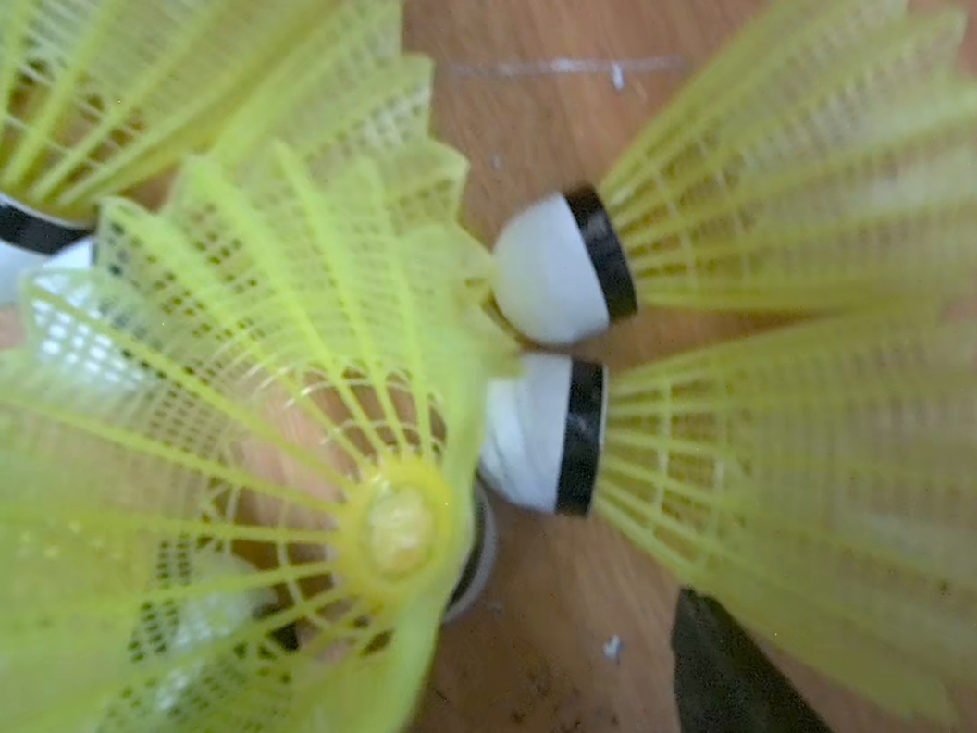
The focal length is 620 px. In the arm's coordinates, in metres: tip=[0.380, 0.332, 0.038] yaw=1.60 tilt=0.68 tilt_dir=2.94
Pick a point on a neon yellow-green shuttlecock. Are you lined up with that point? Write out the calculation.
Neon yellow-green shuttlecock: at (227, 697)
Where the gripper would land if lowered vertically: (443, 599)
Gap right in the picture: about -0.033 m
Gap up in the picture: about -0.002 m
Picture right, in the arm's axes = (cos(yaw), sin(yaw)) = (cos(1.60), sin(1.60)) = (-0.029, 1.000)
Picture up, in the arm's axes = (-sin(yaw), cos(yaw)) = (-1.000, -0.029)
Move = gap right * picture right + gap up * picture up = -0.033 * (-0.029, 1.000) + (-0.002) * (-1.000, -0.029) = (0.003, -0.033) m
Target = tip + move = (0.380, 0.332) + (0.003, -0.033) = (0.383, 0.299) m
Distance to move = sqrt(0.003^2 + (-0.033)^2) = 0.033 m
Lined up (within 0.02 m)? 0.033 >= 0.02, so no
